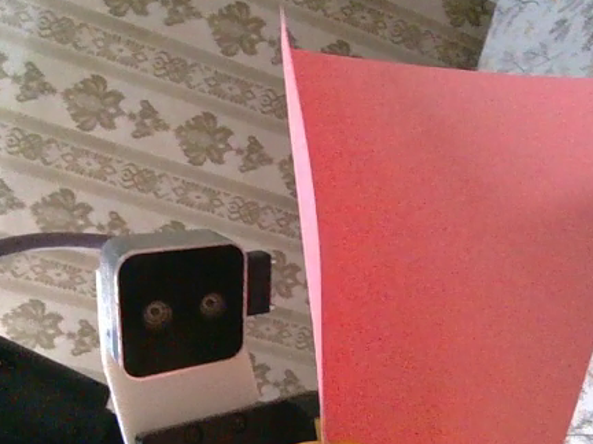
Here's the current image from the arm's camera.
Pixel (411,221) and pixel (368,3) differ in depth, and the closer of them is pixel (411,221).
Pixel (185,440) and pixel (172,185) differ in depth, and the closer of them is pixel (185,440).
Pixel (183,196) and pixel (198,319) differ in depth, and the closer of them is pixel (198,319).
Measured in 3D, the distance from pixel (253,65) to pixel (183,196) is 187 millimetres.
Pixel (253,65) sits 691 millimetres from the camera.
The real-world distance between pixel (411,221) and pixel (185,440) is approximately 110 millimetres.
